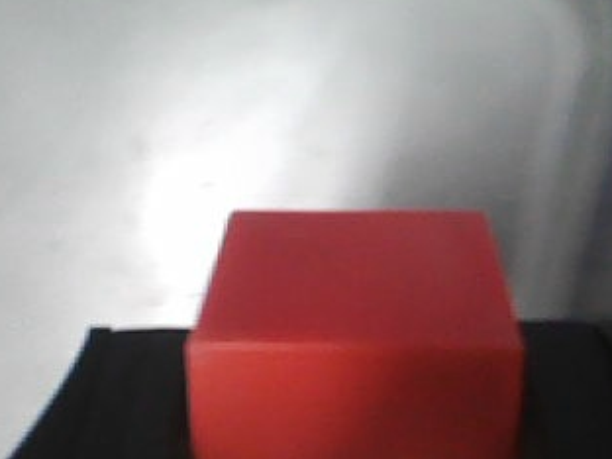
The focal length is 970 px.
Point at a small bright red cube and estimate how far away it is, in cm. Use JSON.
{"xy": [354, 352], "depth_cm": 10.0}
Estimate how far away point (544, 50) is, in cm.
24.9
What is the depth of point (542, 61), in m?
0.250
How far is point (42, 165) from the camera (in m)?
0.264
